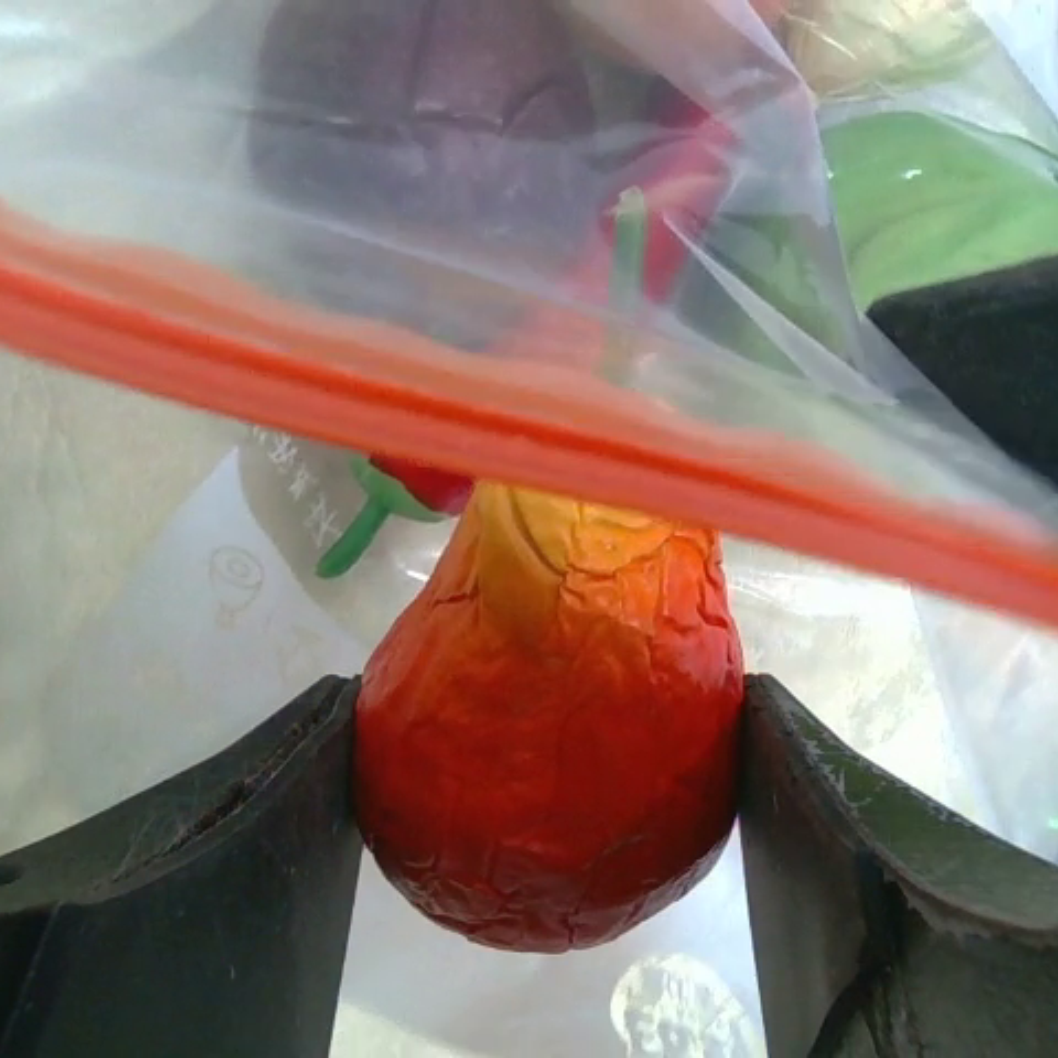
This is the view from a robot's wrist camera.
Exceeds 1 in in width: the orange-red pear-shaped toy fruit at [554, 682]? yes
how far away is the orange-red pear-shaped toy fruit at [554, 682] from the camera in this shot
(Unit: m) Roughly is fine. 0.11 m
